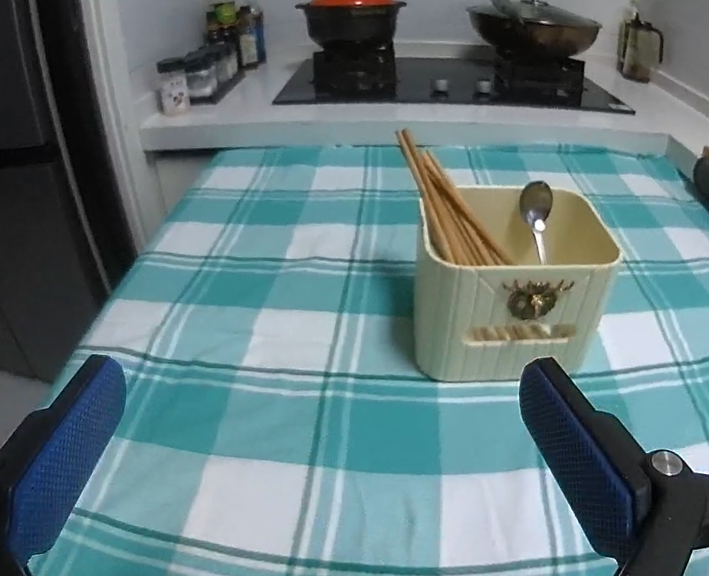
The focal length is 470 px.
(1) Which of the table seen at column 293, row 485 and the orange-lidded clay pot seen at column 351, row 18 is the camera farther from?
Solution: The orange-lidded clay pot, I'd say.
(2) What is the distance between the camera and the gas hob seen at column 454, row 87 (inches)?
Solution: I'd say 36.2 inches.
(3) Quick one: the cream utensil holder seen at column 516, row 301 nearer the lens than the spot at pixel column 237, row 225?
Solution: yes
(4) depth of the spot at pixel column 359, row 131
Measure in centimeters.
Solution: The camera is 78.2 centimeters from the spot at pixel column 359, row 131.
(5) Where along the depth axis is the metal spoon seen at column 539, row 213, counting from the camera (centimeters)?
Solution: Approximately 41.6 centimeters.
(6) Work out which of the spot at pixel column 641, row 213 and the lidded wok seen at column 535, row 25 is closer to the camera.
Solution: The spot at pixel column 641, row 213 is in front.
